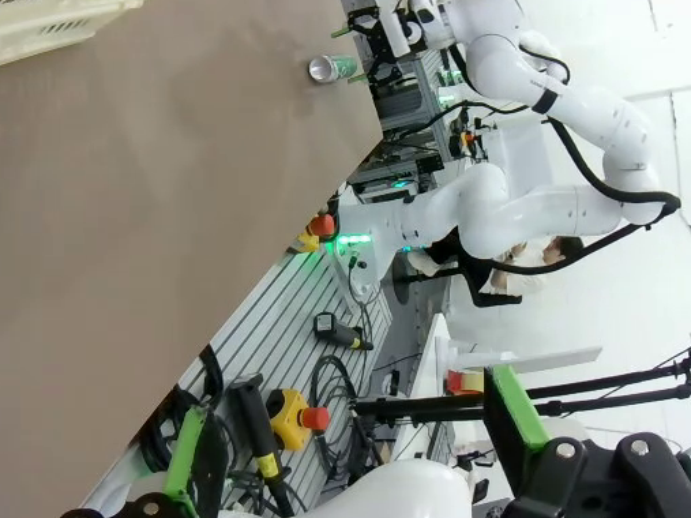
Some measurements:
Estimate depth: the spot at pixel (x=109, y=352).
16.2 inches from the camera.

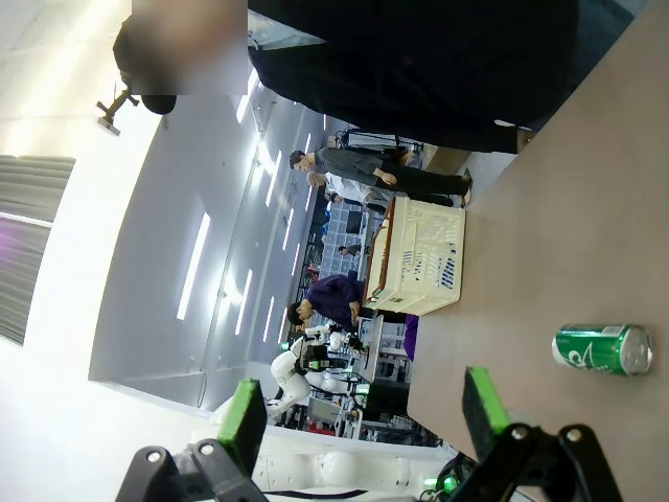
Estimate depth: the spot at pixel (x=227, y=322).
161.4 inches from the camera.

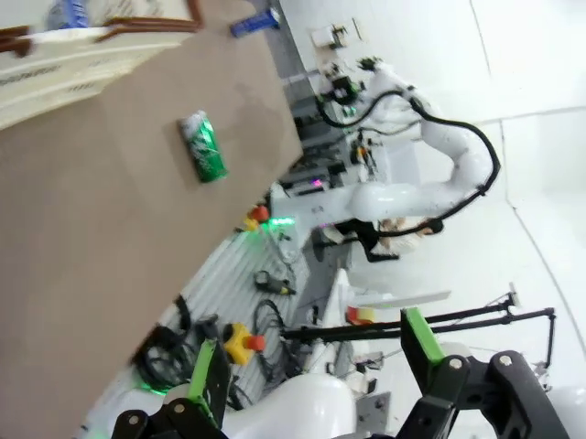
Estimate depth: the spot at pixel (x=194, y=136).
23.7 inches from the camera.

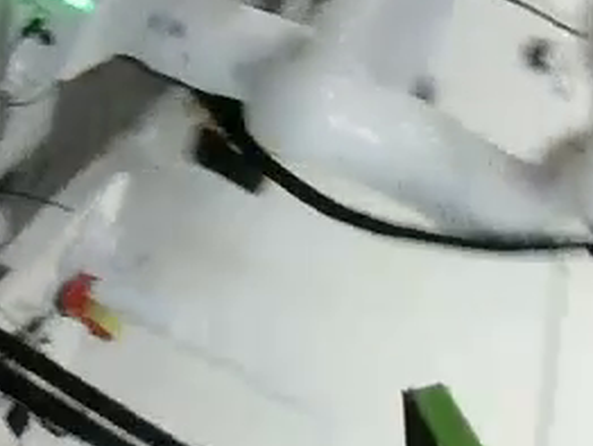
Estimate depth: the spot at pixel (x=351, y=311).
135.2 inches from the camera.

